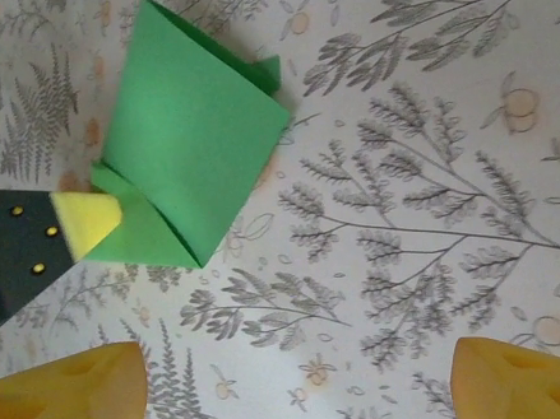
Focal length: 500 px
Tell me whether point column 218, row 24 is closer to the camera than point column 334, row 287. (Y/N)
Answer:
N.
Say the depth of point column 189, row 279. Tell me briefly.
Answer:
Estimated at 26.7cm.
Estimate depth: point column 493, row 140. Tell me briefly.
Answer:
15.6cm.
Estimate the camera's range to point column 408, row 120. Tell me briefly.
Answer:
Roughly 17.6cm from the viewpoint.
Find the distance between point column 273, row 136 and the camera. Tell me briefly.
Answer:
Maybe 21.6cm.
How far away from the viewer does point column 262, row 32 sit? Tell me briefly.
Answer:
22.2cm.
